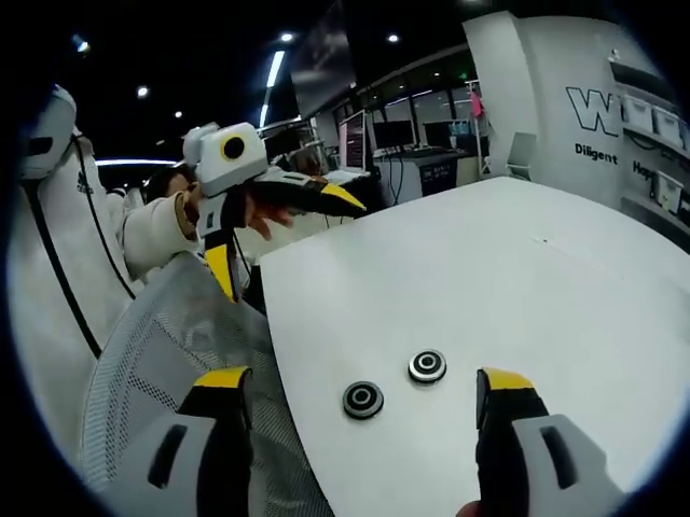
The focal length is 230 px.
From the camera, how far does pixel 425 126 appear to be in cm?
304.8

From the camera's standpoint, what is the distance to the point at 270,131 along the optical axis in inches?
187.09

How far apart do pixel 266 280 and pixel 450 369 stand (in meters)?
0.425

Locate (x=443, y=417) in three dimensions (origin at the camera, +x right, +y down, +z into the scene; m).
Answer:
(0.090, 0.155, 0.181)

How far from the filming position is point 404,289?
0.375 meters

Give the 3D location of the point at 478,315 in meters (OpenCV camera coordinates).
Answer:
(0.176, 0.072, 0.286)

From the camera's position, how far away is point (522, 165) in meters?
1.587

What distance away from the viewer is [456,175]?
7.166 ft

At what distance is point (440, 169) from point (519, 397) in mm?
2437

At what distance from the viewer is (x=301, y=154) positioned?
3.847 m

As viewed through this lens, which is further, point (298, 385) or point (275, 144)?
point (275, 144)

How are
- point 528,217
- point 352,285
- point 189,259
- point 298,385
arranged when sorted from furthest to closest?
point 528,217, point 352,285, point 189,259, point 298,385

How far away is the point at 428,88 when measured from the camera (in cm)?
298.5

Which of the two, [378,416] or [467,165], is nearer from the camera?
[378,416]

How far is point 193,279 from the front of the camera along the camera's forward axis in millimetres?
278

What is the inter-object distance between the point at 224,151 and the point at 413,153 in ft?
8.212

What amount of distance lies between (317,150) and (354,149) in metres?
3.833
